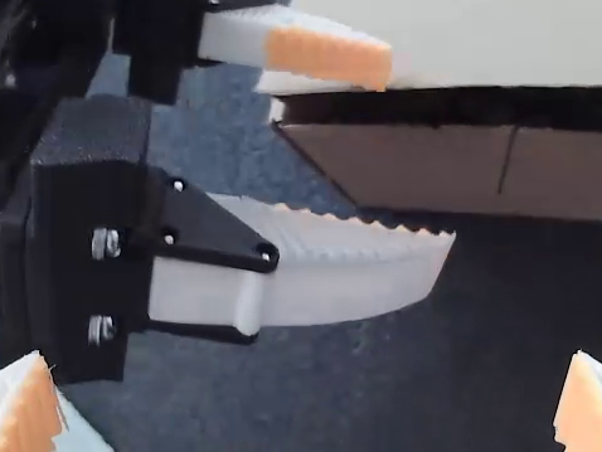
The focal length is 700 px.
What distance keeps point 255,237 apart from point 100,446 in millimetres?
252

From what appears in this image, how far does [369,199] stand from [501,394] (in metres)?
0.108

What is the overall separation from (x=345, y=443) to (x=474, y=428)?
0.059m

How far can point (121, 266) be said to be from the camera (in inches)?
5.69

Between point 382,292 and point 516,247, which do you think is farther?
point 516,247

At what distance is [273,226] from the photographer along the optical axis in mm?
161

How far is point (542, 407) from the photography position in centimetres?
26.6

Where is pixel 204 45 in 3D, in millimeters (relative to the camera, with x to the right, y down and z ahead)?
(-28, -53, 194)

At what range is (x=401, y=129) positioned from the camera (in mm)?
234

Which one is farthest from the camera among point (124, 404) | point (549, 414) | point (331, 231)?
point (124, 404)

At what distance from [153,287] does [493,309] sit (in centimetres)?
18.3

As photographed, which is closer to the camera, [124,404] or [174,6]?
[174,6]

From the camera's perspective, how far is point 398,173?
27.6 centimetres

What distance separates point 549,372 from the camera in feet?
0.885

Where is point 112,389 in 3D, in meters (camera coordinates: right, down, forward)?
(-0.104, 0.090, 0.364)

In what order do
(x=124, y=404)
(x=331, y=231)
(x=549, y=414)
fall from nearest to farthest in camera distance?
1. (x=331, y=231)
2. (x=549, y=414)
3. (x=124, y=404)

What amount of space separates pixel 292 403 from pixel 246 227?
7.06 inches

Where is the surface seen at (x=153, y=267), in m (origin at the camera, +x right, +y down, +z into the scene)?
(-0.032, 0.009, 0.148)

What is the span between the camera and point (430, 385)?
0.290 m

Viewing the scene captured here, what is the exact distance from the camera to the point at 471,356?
11.31 inches

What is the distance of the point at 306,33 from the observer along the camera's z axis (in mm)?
188

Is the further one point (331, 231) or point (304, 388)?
point (304, 388)
